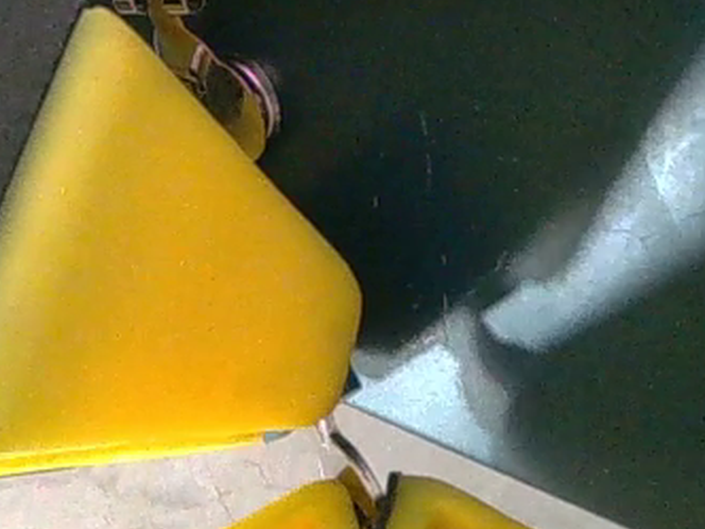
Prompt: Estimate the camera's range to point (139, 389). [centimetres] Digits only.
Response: 6.5

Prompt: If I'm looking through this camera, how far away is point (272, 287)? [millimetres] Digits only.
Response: 75

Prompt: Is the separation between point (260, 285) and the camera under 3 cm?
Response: no

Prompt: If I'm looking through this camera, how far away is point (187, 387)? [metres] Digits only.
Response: 0.069

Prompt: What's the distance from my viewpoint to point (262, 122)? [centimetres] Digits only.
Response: 9.6

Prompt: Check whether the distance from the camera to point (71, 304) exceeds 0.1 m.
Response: no

